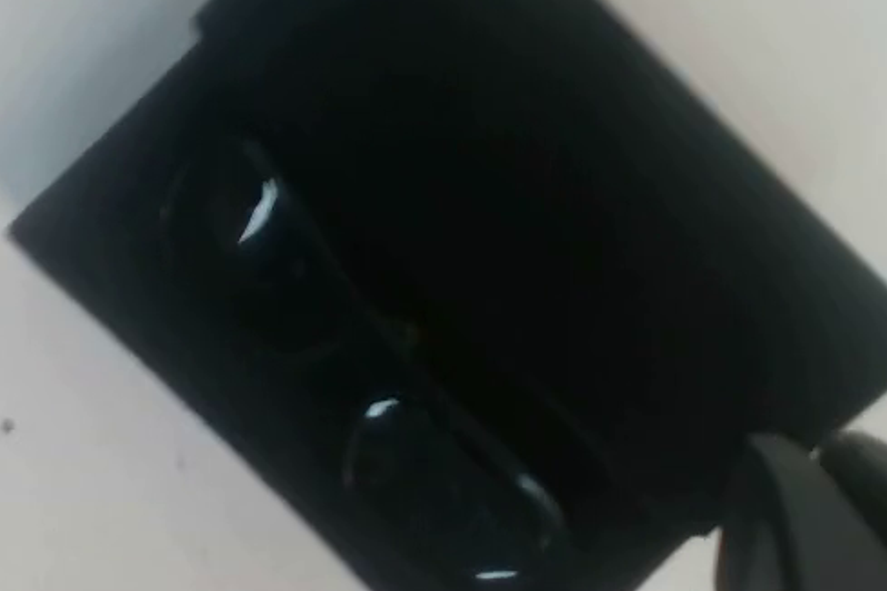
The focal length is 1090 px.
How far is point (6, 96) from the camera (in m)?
0.295
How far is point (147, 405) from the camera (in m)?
0.291
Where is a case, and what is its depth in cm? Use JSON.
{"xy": [583, 173], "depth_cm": 24.6}
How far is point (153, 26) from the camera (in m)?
0.295
